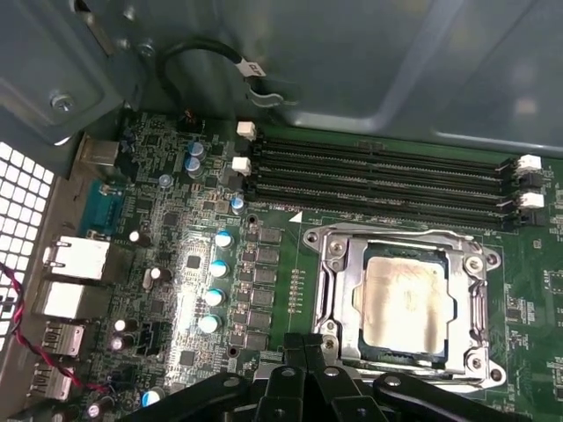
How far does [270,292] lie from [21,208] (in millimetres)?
110

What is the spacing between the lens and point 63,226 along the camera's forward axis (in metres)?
0.158

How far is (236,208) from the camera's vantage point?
179 mm

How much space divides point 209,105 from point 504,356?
19.6 centimetres

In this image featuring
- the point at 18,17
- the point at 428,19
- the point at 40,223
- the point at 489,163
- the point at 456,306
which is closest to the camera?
the point at 18,17

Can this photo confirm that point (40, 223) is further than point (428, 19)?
Yes

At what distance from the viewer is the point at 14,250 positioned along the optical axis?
0.133m

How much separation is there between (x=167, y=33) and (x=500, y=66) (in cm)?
13.5

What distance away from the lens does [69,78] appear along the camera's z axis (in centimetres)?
12.3

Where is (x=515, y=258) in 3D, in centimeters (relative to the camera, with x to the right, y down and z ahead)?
(12.3, 2.3, 18.0)

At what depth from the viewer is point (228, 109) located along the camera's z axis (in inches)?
7.50

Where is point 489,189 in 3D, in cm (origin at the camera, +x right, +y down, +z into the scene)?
(11.3, -1.4, 18.6)

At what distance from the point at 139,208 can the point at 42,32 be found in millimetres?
95

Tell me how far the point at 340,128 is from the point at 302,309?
103 mm

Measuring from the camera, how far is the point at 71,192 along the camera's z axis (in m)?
0.161

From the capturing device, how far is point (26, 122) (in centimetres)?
12.6

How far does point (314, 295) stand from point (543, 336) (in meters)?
0.115

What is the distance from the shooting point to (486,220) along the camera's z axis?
0.597ft

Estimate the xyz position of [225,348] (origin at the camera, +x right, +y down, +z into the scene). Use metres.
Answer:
(-0.026, 0.064, 0.168)

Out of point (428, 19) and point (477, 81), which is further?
point (477, 81)

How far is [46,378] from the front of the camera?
14.9cm

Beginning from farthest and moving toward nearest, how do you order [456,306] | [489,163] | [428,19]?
[489,163]
[456,306]
[428,19]

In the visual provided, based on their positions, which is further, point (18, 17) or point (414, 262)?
point (414, 262)
